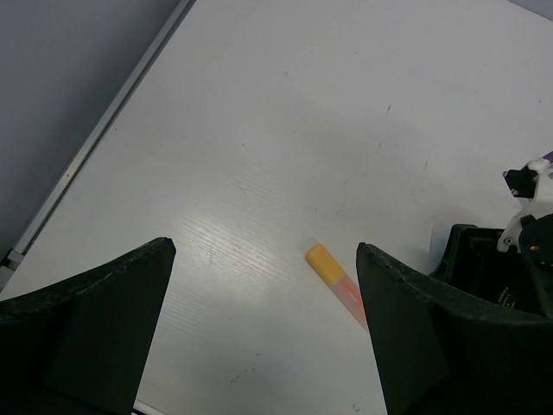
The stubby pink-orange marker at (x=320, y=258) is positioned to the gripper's right.
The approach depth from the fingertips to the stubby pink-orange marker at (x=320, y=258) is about 113mm.
